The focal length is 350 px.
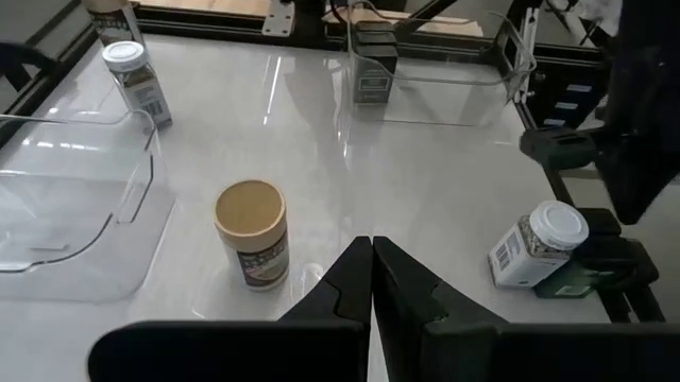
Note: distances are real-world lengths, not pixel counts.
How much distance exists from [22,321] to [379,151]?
0.428m

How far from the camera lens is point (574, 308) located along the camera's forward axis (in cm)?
36.7

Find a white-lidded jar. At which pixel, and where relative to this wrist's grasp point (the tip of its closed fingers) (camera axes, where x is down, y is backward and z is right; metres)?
(536,244), offset (0.025, -0.187, 0.159)

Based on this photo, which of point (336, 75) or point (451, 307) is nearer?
point (451, 307)

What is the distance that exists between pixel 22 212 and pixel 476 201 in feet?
1.766

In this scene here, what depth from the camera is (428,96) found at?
1.637ft

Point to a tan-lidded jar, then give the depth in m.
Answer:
[253, 233], 0.263 m

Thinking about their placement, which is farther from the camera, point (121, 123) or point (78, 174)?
point (121, 123)

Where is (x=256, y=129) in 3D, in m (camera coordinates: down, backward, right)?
(-0.092, -0.493, -0.122)

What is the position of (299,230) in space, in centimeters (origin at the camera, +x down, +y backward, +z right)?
(4.2, -39.9, -5.0)

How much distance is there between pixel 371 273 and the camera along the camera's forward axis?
79mm

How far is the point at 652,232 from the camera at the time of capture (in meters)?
1.523

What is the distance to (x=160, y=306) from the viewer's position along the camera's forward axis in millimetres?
335

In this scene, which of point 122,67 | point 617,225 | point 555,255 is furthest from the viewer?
point 122,67

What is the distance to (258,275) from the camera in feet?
1.035

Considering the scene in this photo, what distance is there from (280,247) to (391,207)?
17.3 cm

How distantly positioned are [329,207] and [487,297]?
0.204m

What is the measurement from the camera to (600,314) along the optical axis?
1.200ft

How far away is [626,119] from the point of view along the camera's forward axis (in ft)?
0.854
